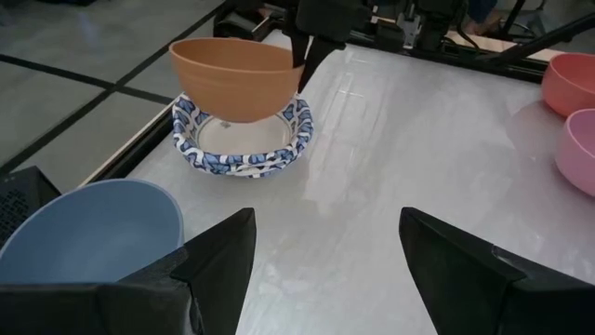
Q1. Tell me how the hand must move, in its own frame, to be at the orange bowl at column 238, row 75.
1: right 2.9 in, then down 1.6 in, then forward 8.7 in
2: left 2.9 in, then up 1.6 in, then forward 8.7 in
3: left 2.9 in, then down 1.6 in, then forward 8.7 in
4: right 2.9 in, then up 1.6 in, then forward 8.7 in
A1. 2

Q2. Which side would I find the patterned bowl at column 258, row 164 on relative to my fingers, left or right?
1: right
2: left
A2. 2

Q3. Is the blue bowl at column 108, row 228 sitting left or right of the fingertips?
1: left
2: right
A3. 1

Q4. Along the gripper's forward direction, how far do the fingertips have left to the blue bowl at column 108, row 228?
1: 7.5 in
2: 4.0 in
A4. 1

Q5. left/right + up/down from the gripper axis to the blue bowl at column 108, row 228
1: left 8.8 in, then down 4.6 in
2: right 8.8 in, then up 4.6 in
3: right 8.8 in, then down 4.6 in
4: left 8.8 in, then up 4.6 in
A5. 1

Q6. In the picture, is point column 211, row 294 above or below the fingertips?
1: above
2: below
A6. 2

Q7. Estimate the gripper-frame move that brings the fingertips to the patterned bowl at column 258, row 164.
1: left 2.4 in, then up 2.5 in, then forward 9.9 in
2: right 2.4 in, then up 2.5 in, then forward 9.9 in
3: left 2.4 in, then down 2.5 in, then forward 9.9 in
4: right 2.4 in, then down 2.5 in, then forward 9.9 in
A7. 3

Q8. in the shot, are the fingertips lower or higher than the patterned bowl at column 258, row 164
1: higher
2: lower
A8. 2

